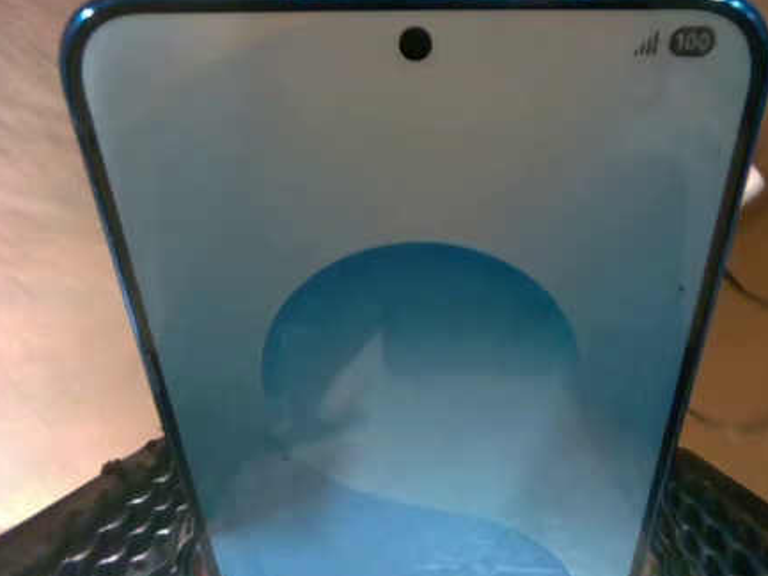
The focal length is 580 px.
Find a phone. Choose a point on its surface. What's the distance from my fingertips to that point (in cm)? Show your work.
Where the fingertips would meet: at (429, 474), depth ≈ 9.5 cm
Phone: at (417, 172), depth ≈ 6.7 cm
Forward = object depth - fingertip depth = 6.7 - 9.5 = -2.8 cm
Right of the fingertips ≈ -0.1 cm
Down from the fingertips ≈ -4.5 cm
Straight-line distance = sqrt(forward^2 + right^2 + down^2) = sqrt((-2.8)^2 + (-0.1)^2 + (-4.5)^2) = 5.3 cm
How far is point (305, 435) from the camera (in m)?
0.084
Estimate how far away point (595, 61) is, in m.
0.061
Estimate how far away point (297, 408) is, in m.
0.082
